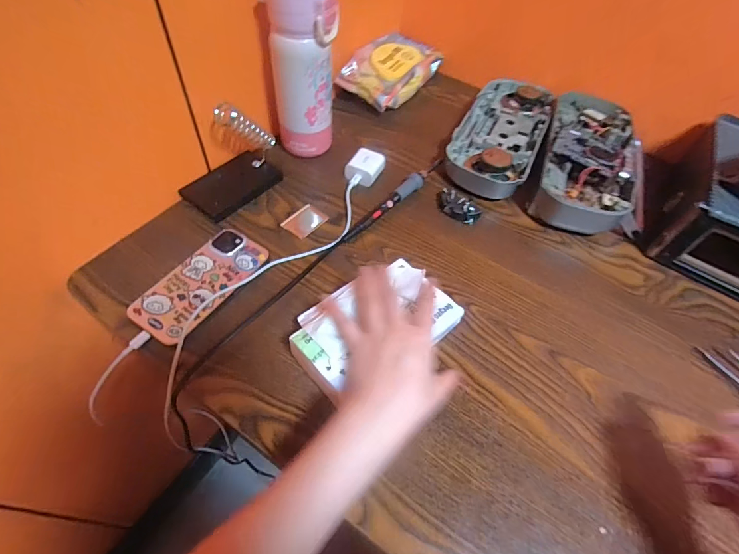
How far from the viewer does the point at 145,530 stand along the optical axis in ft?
2.811

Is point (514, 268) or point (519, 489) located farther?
point (514, 268)

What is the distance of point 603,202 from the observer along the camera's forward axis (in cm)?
50.6

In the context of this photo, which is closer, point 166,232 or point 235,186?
point 166,232

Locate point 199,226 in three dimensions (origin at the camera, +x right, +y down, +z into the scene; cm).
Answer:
(-20.2, -6.1, 46.3)

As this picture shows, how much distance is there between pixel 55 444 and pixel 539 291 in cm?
65.7

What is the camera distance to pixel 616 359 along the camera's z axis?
41.4 cm

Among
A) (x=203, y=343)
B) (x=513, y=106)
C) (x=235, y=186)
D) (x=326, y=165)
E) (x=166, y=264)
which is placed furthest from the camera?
(x=513, y=106)

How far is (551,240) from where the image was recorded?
0.505 meters

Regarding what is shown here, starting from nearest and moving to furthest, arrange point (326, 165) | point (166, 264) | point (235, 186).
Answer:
1. point (166, 264)
2. point (235, 186)
3. point (326, 165)

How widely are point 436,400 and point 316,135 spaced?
1.259ft

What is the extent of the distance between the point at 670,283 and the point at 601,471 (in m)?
0.269

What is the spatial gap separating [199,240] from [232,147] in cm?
14.7

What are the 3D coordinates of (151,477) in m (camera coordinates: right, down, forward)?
(-0.388, 0.358, 0.693)

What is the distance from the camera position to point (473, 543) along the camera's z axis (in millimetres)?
308

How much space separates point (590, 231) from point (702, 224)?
0.358 ft

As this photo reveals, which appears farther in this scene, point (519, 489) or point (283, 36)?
point (283, 36)

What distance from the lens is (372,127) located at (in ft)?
2.033

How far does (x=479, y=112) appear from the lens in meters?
0.634

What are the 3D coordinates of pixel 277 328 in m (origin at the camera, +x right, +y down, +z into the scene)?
(-0.095, 0.053, 0.400)

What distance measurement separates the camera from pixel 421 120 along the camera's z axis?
0.644 metres

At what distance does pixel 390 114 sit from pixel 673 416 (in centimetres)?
55.1

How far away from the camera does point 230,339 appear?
38.8 centimetres
